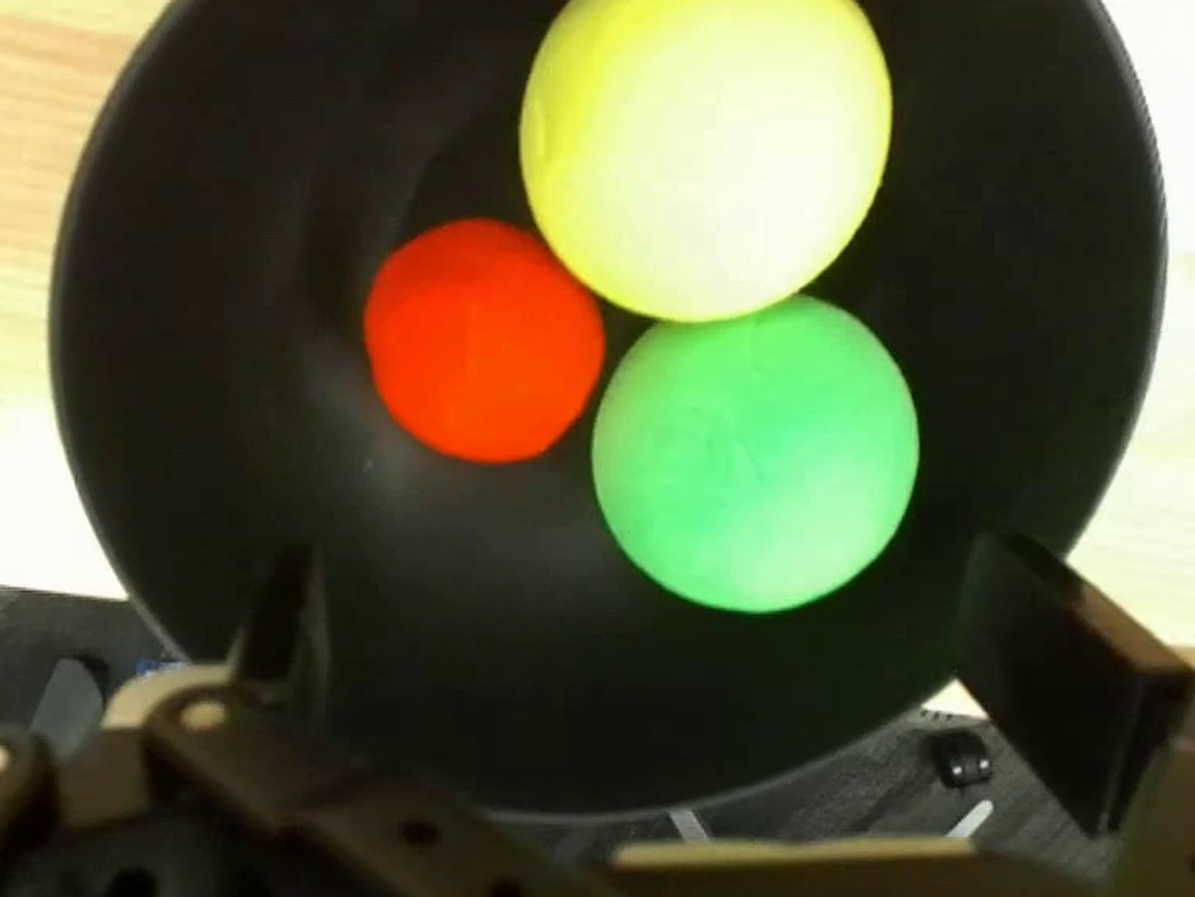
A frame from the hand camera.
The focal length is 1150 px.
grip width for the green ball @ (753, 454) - 5.6 cm
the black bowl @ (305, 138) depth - 20.1 cm
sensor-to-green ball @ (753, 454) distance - 19.2 cm
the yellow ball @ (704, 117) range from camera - 16.8 cm
